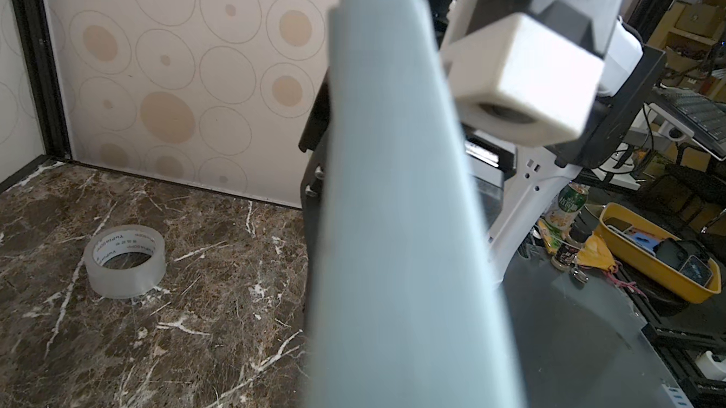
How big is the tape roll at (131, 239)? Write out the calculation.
True size ≈ 10.5 cm
Edges: (122, 226), (126, 298)
Size in the image = √((126 − 122)² + (298 − 226)²) = 72 px
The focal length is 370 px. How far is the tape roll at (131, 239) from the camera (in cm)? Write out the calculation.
Depth = focal length × true size ÷ size in the image = 370 × 10.5 ÷ 72 = 54.0 cm
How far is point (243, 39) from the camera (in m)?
0.656
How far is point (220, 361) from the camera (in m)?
0.479
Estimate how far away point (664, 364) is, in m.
0.692
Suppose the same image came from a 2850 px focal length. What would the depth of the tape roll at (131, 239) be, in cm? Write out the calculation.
Depth = focal length × true size ÷ size in the image = 2850 × 10.5 ÷ 72 = 415.6 cm
